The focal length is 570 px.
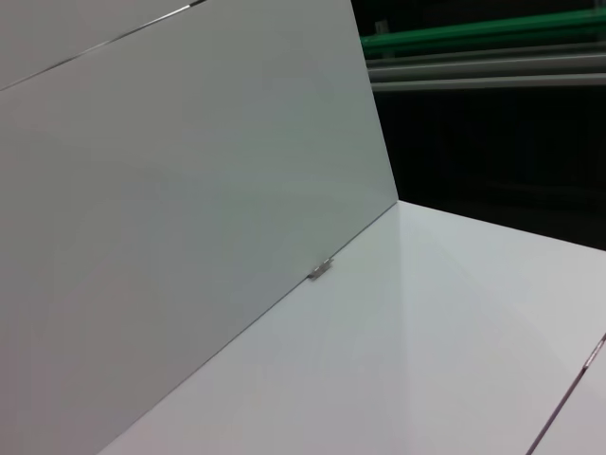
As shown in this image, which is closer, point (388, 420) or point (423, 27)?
point (388, 420)

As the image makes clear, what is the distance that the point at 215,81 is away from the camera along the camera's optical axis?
2.189 feet

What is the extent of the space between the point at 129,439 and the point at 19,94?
38.1 cm

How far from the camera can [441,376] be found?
2.011ft

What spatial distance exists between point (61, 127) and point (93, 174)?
5.6cm

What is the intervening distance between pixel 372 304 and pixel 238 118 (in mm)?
291

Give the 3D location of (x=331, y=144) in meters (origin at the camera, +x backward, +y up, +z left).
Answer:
(-0.815, 0.121, -0.032)

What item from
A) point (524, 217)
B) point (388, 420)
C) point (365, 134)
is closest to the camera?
point (388, 420)

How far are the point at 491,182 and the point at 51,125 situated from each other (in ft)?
7.809

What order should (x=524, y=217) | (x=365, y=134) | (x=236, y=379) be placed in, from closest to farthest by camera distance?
(x=236, y=379)
(x=365, y=134)
(x=524, y=217)

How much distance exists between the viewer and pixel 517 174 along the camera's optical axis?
2.567 meters

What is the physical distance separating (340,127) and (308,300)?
0.251 metres

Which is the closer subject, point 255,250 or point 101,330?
point 101,330

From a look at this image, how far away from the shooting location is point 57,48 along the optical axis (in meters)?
0.544

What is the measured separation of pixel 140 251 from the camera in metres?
0.639

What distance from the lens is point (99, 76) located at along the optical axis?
576 mm

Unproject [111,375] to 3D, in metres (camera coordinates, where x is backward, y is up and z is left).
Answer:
(-0.638, -0.162, 0.219)

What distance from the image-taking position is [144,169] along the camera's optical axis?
626mm

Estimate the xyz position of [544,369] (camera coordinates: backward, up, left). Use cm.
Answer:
(-59.2, -14.3, -24.1)

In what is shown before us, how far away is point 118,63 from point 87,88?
0.042 m

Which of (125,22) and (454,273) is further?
(454,273)

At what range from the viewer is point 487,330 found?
0.656m

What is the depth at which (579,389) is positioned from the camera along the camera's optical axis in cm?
56.2
